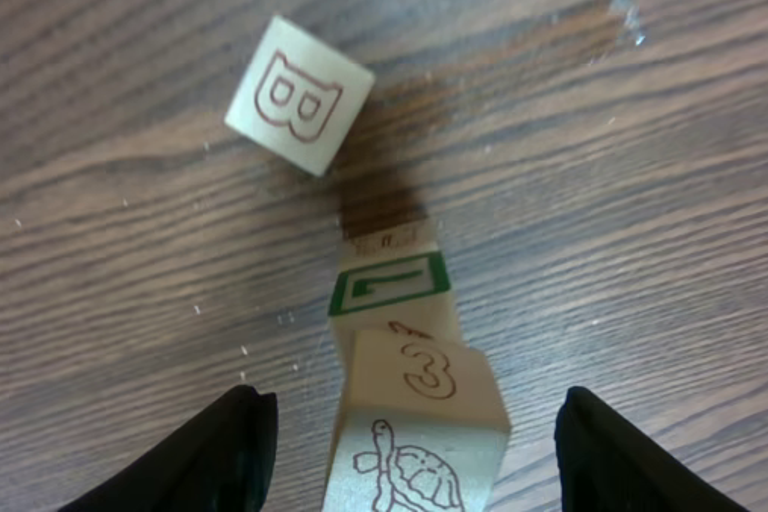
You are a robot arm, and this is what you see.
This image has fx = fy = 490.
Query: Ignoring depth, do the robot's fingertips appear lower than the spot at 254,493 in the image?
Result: No.
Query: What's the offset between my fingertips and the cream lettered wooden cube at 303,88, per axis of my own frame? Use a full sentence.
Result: The three-part move needed to put the fingertips on the cream lettered wooden cube at 303,88 is 0.023 m left, 0.052 m up and 0.058 m forward.
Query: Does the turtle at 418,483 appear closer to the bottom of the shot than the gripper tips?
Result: Yes.
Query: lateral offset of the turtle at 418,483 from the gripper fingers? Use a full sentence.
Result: Taken left-right from the claw, the turtle at 418,483 is located 0.005 m right.
